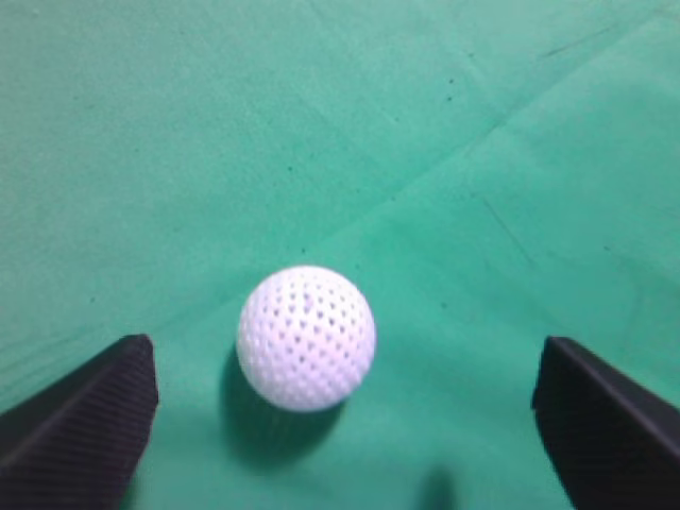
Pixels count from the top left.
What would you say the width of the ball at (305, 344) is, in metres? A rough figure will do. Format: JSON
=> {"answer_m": 0.04}
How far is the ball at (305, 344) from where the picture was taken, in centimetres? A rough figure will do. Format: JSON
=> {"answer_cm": 13}
